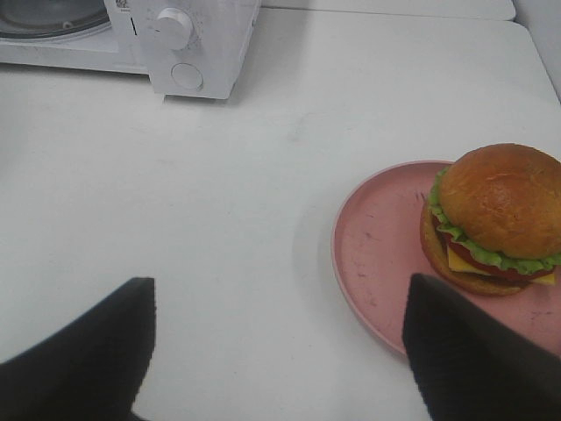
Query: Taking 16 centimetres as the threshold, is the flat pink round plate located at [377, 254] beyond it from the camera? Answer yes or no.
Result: Yes
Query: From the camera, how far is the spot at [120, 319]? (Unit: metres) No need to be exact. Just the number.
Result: 0.09
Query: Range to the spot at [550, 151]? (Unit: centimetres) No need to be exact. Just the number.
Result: 48
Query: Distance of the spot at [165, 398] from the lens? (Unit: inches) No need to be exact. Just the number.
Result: 13
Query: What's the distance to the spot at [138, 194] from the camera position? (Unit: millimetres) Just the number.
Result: 452
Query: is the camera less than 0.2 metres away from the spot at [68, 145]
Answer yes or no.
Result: No
